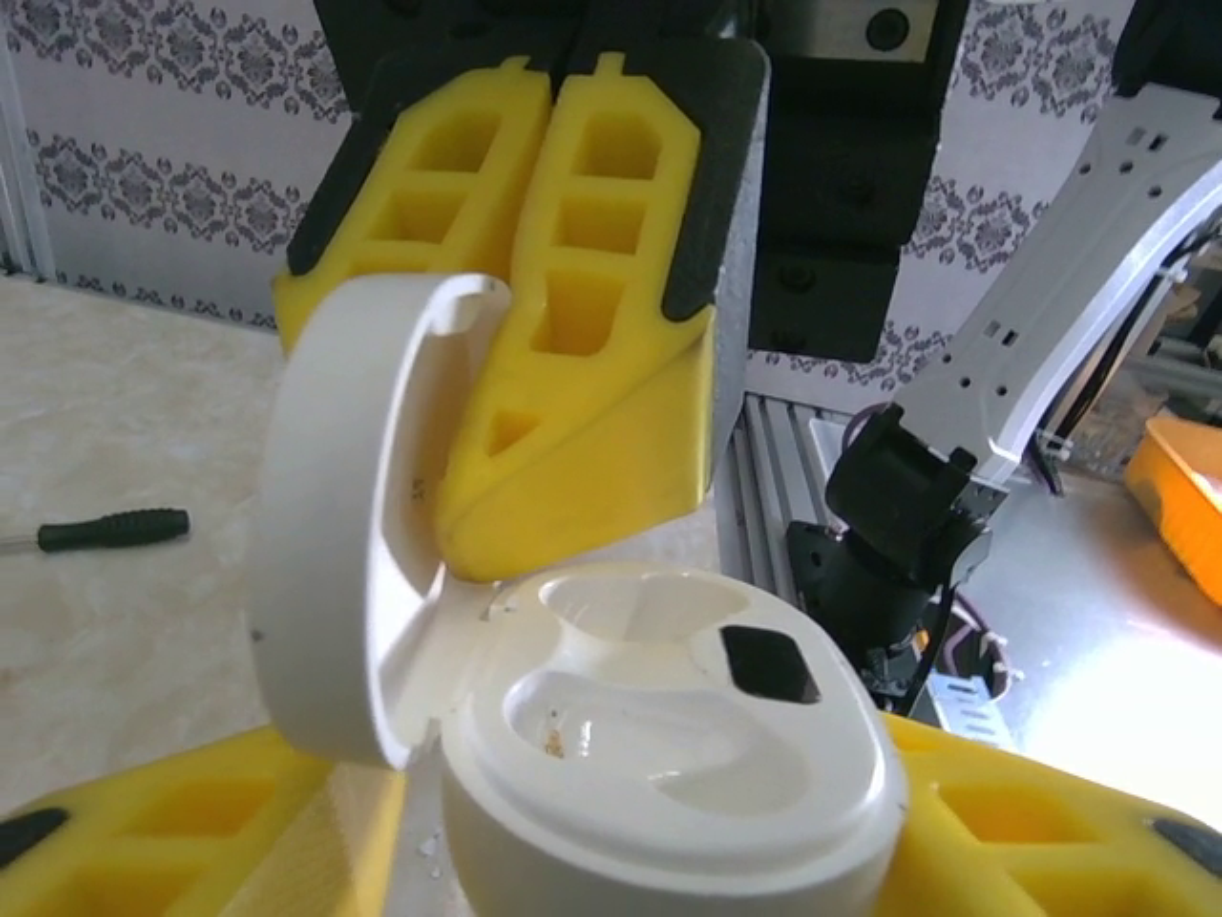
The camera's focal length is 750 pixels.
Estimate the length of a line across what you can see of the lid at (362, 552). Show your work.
Real span ≈ 4.0 cm
Edges: (336, 759), (399, 276)
Apparent span = √((399 − 336)² + (759 − 276)²) = 487 px
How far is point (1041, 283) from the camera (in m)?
0.38
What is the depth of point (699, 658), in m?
0.08
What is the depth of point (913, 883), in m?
0.06
